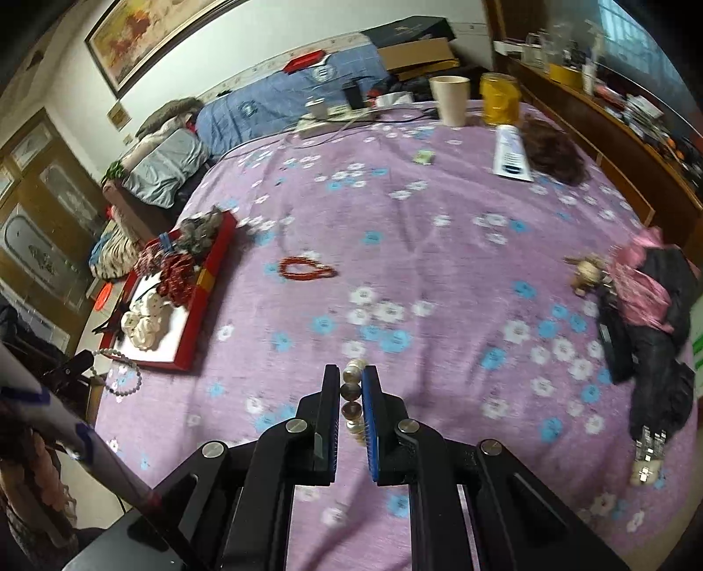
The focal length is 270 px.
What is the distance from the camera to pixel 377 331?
262 millimetres

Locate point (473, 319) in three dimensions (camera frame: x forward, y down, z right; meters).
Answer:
(0.239, 0.016, 0.121)

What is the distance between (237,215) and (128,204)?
156.8cm

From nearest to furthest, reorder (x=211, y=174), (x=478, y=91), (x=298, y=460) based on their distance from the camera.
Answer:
(x=298, y=460)
(x=211, y=174)
(x=478, y=91)

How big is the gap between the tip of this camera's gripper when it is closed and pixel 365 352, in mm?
126

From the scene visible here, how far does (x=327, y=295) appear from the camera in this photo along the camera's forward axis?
302mm

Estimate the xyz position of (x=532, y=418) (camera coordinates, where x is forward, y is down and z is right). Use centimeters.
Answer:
(17.5, 9.8, 15.8)

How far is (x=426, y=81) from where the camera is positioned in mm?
887

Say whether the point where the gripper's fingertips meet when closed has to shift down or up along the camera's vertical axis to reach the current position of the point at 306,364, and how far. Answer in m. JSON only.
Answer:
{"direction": "down", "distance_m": 0.025}

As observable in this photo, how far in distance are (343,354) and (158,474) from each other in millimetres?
290

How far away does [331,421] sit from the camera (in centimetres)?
8.0

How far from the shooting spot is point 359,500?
7.14 inches

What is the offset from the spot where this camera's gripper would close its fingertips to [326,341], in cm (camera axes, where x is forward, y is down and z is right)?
(14.3, 0.2, -2.2)

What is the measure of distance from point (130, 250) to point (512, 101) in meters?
2.494

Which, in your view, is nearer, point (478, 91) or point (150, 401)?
point (150, 401)

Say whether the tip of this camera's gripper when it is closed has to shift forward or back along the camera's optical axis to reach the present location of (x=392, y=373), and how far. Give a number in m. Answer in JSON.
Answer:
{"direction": "forward", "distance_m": 0.107}

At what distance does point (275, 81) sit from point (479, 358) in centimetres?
189.3

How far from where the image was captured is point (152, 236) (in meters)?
1.539

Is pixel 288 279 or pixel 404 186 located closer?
pixel 288 279

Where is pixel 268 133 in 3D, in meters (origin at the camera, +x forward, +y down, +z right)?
(1.488, -1.132, -0.524)

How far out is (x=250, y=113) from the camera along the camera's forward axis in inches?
55.53

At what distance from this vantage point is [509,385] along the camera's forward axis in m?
0.197

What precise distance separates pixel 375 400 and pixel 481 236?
0.883 ft

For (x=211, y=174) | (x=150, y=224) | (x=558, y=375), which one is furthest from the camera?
(x=150, y=224)

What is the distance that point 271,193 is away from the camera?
46.5 centimetres

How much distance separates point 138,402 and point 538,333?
0.520 metres

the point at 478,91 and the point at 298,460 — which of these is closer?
the point at 298,460
